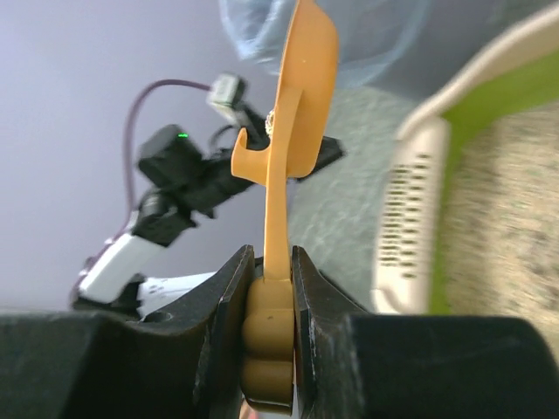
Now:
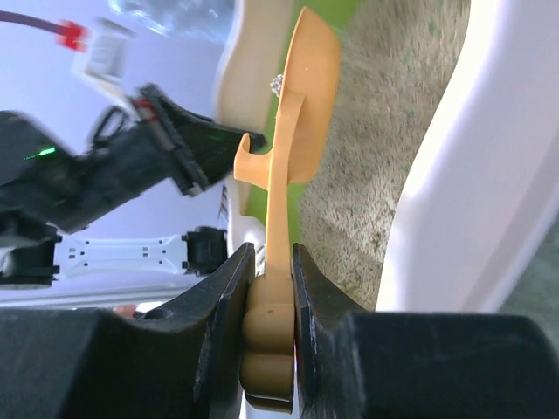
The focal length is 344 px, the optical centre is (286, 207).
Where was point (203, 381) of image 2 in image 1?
on the gripper
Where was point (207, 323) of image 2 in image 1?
on the gripper
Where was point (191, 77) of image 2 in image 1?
hidden
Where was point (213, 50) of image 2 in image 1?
hidden
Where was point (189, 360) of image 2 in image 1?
on the gripper
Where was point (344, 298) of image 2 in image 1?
on the gripper
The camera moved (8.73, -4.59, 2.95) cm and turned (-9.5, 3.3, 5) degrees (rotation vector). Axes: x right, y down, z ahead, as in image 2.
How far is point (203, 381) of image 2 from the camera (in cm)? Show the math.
In image 1: it moves with the camera, so can't triangulate
Depth ≈ 6.1 cm
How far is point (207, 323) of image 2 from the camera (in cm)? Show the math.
In image 1: it moves with the camera, so can't triangulate
Depth ≈ 6.7 cm
